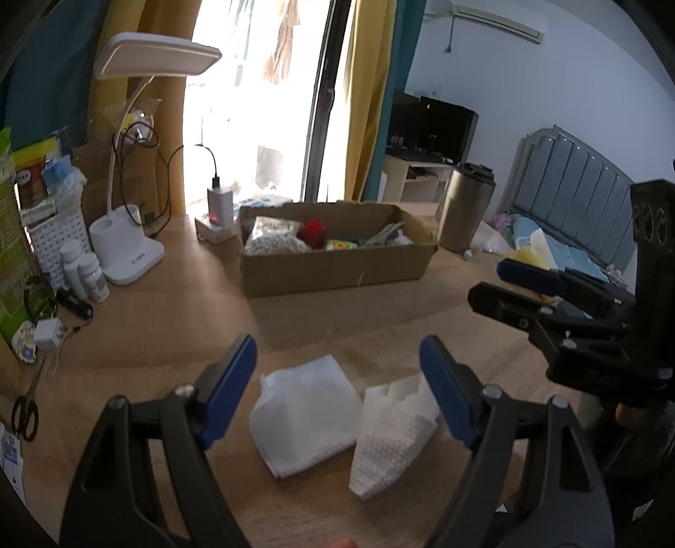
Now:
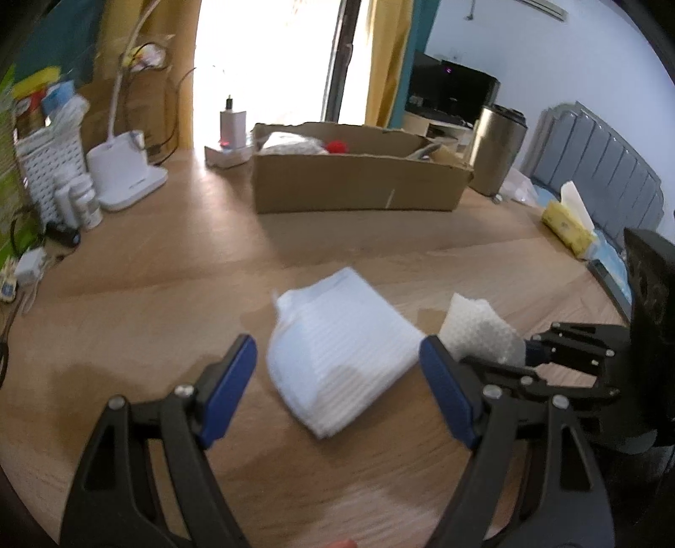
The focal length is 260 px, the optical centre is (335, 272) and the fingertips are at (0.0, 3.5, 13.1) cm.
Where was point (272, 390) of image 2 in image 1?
[252, 448]
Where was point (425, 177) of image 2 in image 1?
[392, 257]
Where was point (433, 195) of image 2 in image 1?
[401, 269]
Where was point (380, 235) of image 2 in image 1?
[351, 314]
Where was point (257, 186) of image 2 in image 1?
[246, 274]
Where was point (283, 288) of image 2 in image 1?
[269, 369]
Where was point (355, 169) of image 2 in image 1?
[329, 260]
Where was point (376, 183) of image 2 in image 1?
[347, 268]
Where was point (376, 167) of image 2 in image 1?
[347, 256]
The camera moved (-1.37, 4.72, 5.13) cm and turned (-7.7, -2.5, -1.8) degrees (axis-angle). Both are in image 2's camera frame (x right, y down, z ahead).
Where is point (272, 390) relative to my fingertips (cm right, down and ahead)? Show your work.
Match in image 1: (252, 448)
Lens distortion: too large to triangulate
Depth by eye ≈ 13.5 cm
Right of the camera ≈ -3.6 cm
Down from the camera ≈ 6.8 cm
Offset = (right, down, depth) - fingertips = (-3.6, 6.8, 13.5) - (0.0, 3.5, 13.1) = (-3.6, 3.3, 0.4) cm
Between the fingers? no
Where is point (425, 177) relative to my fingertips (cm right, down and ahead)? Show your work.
Match in image 1: (392, 257)
Lens distortion: too large to triangulate
Depth by eye ≈ 26.3 cm
Right of the camera ≈ 10.0 cm
Down from the camera ≈ -10.6 cm
Offset = (right, down, depth) - fingertips = (10.0, -10.6, 26.3) - (0.0, 3.5, 13.1) = (10.0, -14.1, 13.2) cm
Between the fingers? no
